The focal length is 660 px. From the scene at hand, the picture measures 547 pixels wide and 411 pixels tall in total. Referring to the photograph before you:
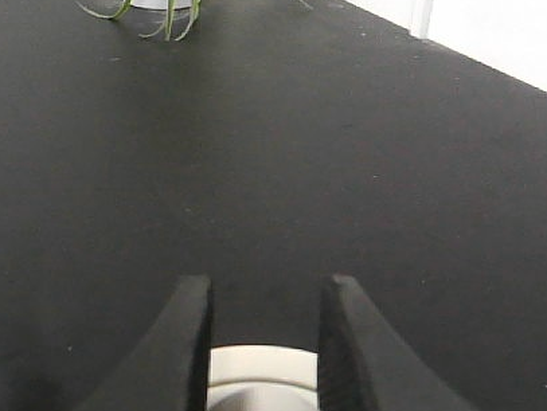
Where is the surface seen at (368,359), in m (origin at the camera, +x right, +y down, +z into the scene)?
(0.013, 0.021, 0.092)

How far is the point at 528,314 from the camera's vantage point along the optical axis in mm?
511

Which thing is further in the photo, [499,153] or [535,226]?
[499,153]

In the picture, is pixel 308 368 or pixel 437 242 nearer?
pixel 308 368

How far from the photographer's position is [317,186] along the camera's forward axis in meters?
0.650

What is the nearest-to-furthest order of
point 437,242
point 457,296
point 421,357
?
point 421,357
point 457,296
point 437,242

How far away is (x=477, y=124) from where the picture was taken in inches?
31.02

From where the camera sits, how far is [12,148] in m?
0.687

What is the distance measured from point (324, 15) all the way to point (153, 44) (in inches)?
12.55

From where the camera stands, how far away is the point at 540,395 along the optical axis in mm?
446

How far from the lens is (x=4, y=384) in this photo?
1.407 ft

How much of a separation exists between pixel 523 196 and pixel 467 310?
0.196m

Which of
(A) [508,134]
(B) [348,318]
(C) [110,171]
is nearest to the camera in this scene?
(B) [348,318]

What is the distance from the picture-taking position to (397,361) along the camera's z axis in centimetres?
9.2

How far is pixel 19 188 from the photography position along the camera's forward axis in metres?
0.621

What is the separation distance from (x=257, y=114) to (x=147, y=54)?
24.6 cm

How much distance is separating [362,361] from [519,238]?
1.782 ft

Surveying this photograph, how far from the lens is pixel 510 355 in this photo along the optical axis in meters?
0.476

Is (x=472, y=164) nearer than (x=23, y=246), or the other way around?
(x=23, y=246)

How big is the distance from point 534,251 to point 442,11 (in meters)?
0.547

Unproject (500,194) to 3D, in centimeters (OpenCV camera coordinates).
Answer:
(22.4, -1.2, 65.7)

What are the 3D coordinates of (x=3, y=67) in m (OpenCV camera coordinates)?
(-0.359, -0.184, 0.869)

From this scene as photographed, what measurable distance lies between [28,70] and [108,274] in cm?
45.6
